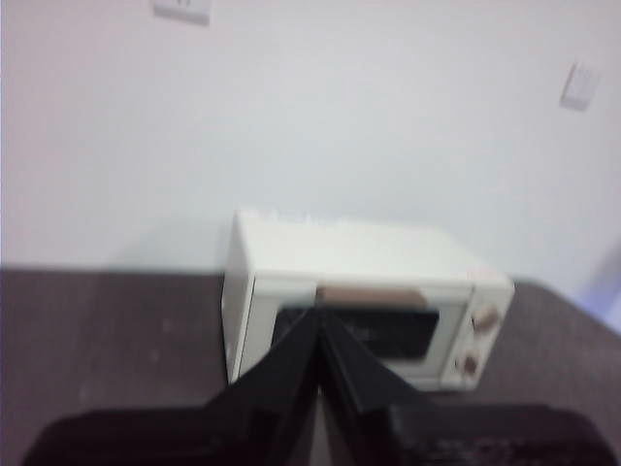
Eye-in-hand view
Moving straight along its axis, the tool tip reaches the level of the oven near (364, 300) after 359 millimetres.
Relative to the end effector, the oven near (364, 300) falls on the right.
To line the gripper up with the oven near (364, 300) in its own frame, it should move 54 millimetres right and 187 millimetres down.
